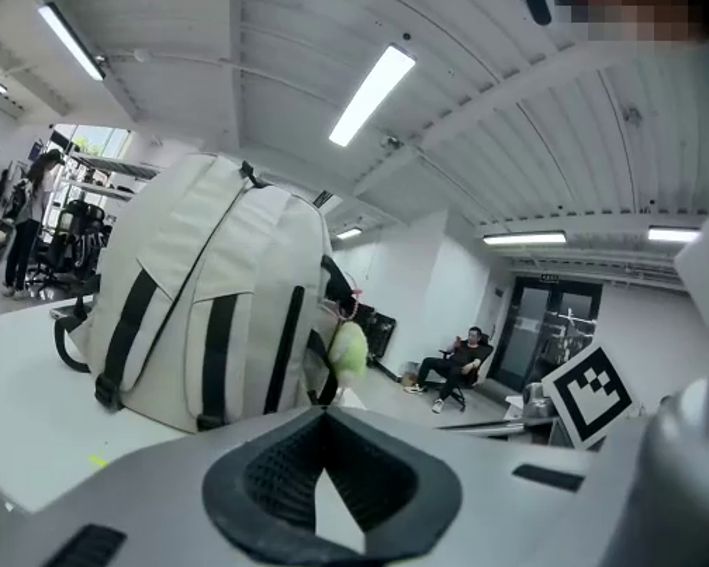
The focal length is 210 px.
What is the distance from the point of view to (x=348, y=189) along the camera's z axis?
3506 mm

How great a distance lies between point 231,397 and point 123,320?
14.6cm

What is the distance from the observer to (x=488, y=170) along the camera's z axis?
226.3 centimetres

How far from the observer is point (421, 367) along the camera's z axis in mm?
3040

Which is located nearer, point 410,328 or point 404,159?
point 404,159

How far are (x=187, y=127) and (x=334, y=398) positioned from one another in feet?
13.61

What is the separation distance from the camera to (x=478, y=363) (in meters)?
2.77

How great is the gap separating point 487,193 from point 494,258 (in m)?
1.73

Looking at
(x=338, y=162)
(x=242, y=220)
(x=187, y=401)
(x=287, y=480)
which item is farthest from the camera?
(x=338, y=162)

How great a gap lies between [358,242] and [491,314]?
11.242 feet

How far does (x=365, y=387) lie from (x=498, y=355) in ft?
10.58

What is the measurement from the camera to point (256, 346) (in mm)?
210

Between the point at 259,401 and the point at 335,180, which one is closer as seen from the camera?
the point at 259,401

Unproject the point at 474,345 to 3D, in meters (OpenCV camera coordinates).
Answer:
(1.846, 0.898, 2.998)

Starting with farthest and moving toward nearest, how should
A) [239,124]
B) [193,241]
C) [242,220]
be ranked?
[239,124], [242,220], [193,241]

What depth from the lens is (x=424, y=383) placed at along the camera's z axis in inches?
118.17

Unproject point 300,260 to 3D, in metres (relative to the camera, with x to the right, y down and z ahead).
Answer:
(-0.075, -0.033, 0.291)

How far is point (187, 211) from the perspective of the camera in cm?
21.7

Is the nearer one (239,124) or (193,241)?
(193,241)

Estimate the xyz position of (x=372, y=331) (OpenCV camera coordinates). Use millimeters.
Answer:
(342, 894, 3945)

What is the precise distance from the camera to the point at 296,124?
238.0 centimetres

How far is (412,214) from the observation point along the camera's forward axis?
13.302 ft

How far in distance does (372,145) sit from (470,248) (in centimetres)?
238.9
